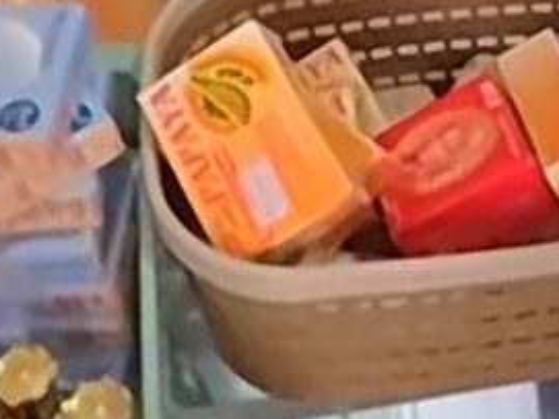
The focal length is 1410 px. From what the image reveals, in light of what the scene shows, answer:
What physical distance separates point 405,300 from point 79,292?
12.3cm

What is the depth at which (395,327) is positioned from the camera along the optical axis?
0.50m

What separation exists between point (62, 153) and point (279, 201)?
76mm

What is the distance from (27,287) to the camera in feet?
1.72

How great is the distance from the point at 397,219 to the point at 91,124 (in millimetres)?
111

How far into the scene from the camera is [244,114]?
19.16 inches

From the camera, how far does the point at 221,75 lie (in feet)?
1.61

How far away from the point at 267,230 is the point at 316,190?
0.069 ft

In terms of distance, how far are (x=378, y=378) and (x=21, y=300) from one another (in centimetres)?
13.4

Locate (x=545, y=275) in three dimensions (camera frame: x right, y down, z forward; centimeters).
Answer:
(9.0, 2.2, 47.4)

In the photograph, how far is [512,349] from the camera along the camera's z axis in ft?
1.70

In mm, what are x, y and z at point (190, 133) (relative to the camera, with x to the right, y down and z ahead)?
(-30, -26, 493)

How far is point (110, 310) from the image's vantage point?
0.53 m

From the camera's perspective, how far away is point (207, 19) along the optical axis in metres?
0.57

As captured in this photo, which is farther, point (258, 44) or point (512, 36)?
point (512, 36)

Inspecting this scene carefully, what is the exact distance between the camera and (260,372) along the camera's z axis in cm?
52.9

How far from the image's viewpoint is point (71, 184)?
19.63 inches

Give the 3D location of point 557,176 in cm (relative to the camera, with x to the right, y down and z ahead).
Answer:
(9.7, -1.1, 48.6)

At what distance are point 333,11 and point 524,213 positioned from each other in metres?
0.14
